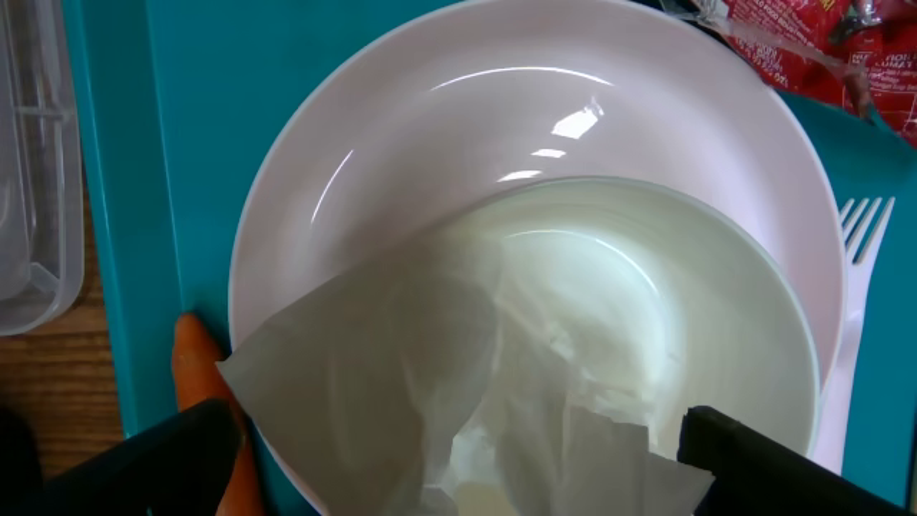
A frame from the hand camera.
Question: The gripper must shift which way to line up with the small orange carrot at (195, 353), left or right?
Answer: left

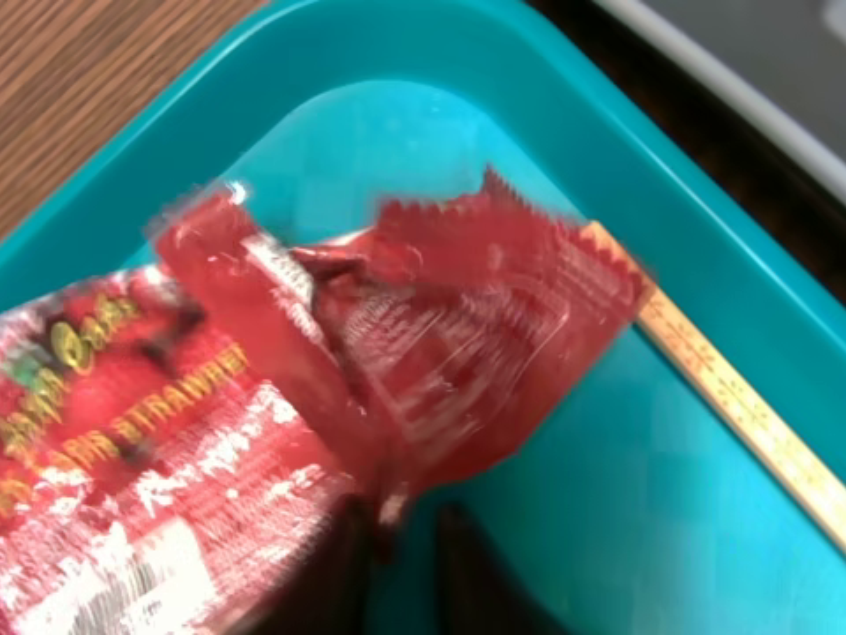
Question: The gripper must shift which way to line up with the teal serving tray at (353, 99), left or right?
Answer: left

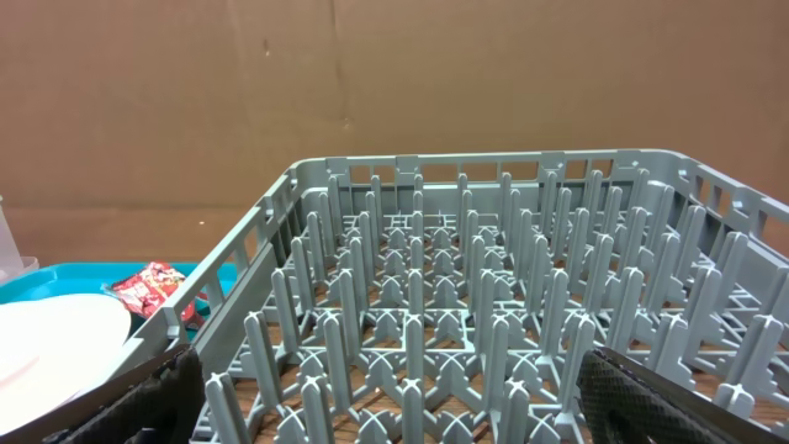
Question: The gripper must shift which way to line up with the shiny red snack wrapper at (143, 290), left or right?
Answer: left

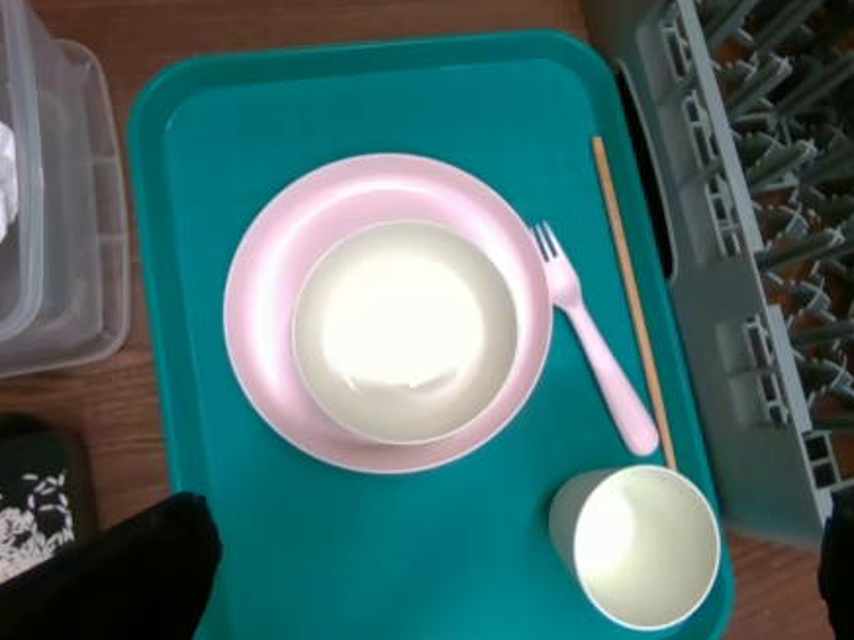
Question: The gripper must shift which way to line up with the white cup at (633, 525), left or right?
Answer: right

